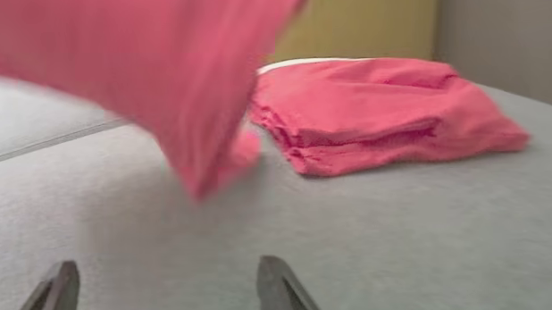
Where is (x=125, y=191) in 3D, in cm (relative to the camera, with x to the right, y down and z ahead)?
(-11.1, 2.5, 31.8)

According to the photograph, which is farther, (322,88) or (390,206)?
(322,88)

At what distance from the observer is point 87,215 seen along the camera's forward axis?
0.29 m

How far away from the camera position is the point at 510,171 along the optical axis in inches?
12.52

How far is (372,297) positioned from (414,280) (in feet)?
0.08

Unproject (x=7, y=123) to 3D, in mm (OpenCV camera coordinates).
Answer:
(-418, -58, 641)

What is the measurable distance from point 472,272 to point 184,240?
0.15 meters

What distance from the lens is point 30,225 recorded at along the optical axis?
0.28m

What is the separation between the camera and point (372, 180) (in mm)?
314

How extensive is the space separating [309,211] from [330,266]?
0.171 feet

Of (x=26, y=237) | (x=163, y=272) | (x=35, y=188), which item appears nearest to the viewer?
(x=163, y=272)

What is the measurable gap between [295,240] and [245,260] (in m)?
0.03

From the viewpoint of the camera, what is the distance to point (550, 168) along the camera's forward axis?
32.0cm

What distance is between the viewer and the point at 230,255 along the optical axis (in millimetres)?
250

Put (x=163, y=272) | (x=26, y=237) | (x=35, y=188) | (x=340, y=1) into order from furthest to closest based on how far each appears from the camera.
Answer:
(x=340, y=1), (x=35, y=188), (x=26, y=237), (x=163, y=272)

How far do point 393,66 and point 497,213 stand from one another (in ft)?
0.57

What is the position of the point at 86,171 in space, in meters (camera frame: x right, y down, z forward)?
(-0.161, 0.011, 0.359)

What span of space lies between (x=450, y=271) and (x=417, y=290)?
2.3 cm

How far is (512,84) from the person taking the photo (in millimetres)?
706

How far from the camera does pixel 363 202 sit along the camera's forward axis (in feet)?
0.96

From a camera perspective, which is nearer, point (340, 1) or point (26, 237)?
point (26, 237)

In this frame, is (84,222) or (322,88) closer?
(84,222)

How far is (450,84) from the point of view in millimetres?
399
